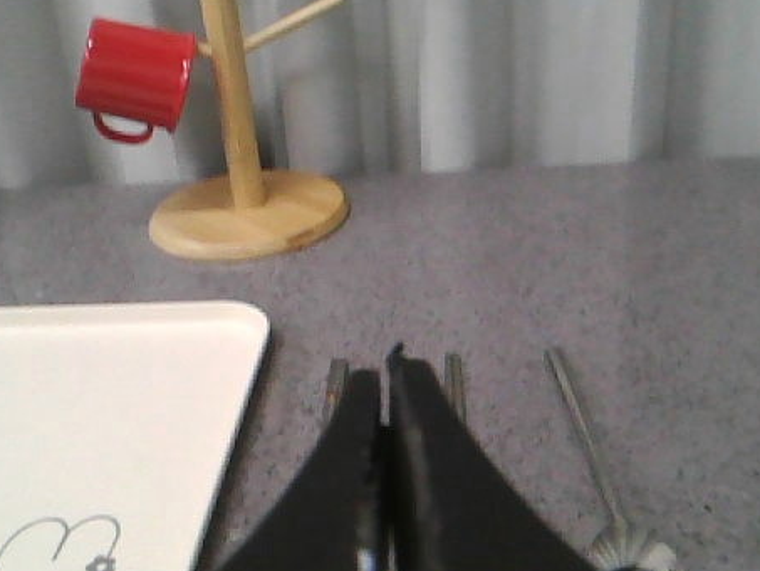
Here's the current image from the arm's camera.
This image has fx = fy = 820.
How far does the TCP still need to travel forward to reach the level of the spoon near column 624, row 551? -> 0.157 m
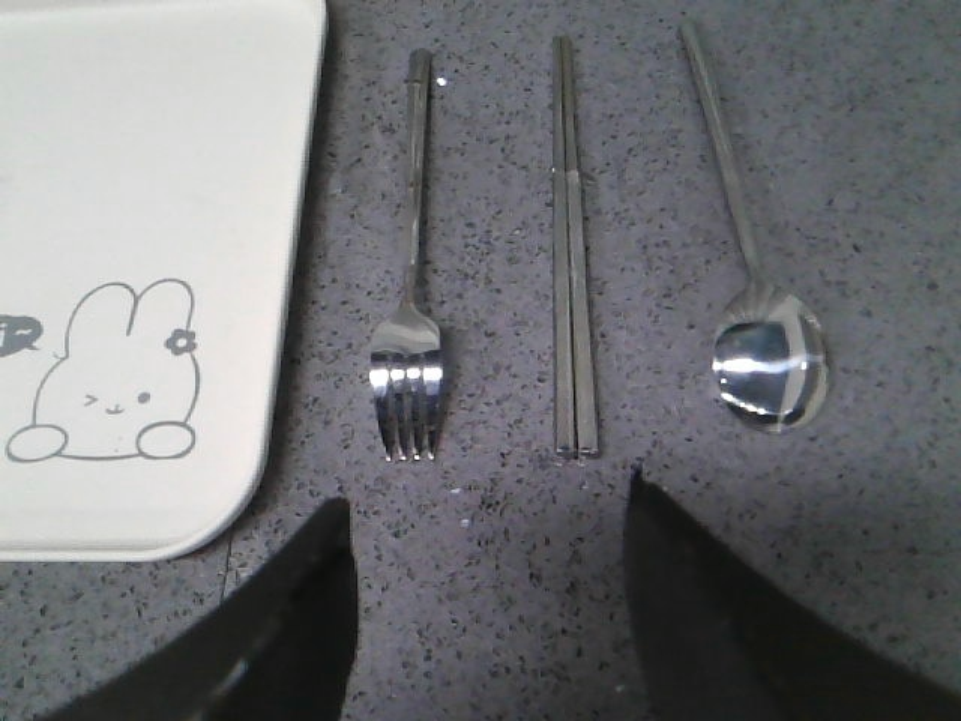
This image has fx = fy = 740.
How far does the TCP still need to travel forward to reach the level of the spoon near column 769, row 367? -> 0.129 m
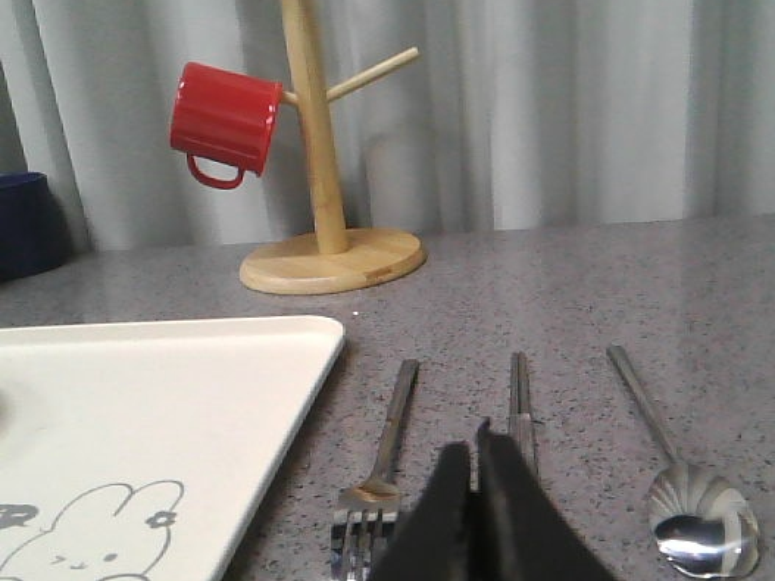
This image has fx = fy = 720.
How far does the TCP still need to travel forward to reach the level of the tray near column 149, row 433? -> 0.209 m
